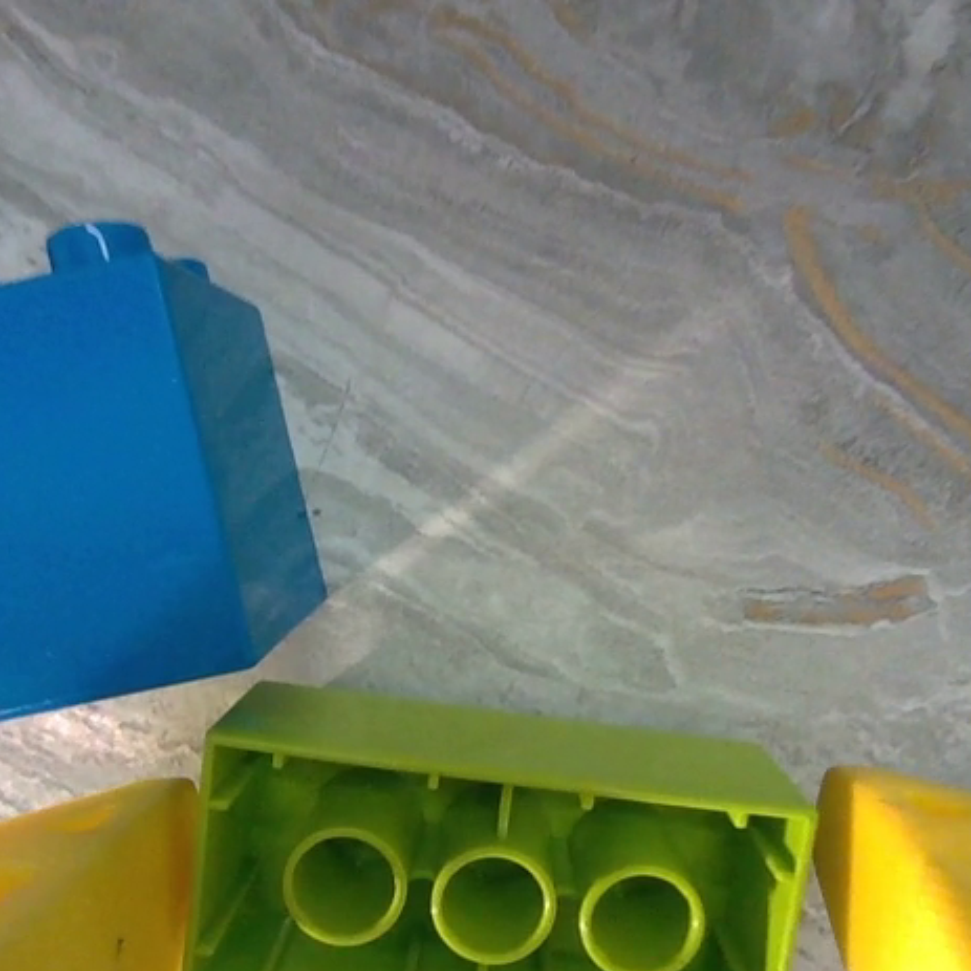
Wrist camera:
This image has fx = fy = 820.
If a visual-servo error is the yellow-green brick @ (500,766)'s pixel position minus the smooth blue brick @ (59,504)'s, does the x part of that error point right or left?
Right.
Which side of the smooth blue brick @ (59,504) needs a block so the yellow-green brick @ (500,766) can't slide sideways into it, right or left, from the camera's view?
Right.
